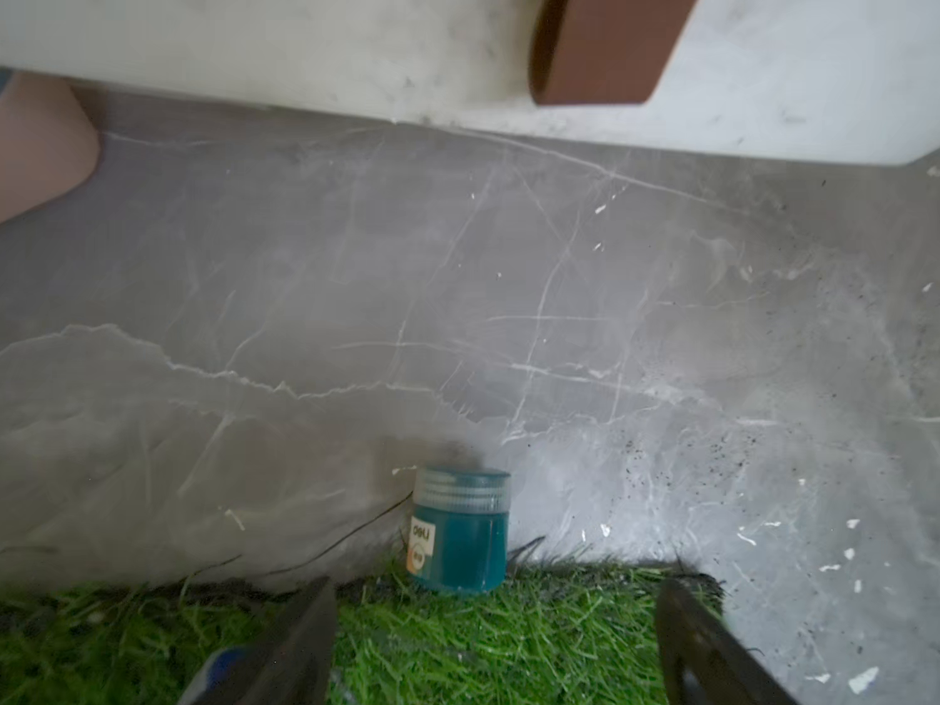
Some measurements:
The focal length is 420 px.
required jaw opening for the teal paint can: 3.2 cm
the teal paint can depth: 13.1 cm
